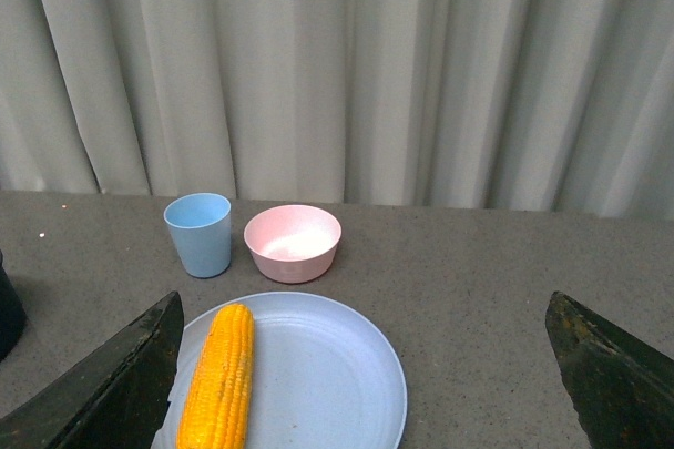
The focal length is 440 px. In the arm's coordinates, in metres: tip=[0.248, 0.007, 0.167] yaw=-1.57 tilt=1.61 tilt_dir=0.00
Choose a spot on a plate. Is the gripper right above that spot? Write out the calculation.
Plate: at (330, 395)
Spot straight below the gripper: below the image
Error right in the image ≈ -0.006 m
Error up in the image ≈ 0.188 m
Image right, in the arm's axes = (cos(yaw), sin(yaw)) = (cos(-1.57), sin(-1.57)) = (0.001, -1.000)
Image up, in the arm's axes = (-sin(yaw), cos(yaw)) = (1.000, 0.001)
Move = error right × image right + error up × image up = -0.006 × (0.001, -1.000) + 0.188 × (1.000, 0.001) = (0.188, 0.006) m
New position = tip + move = (0.248, 0.007) + (0.188, 0.006) = (0.436, 0.013) m
Length of the move = √(0.188² + 0.006²) = 0.188 m
Lined up (within 0.02 m)? 0.188 ≥ 0.02, so no
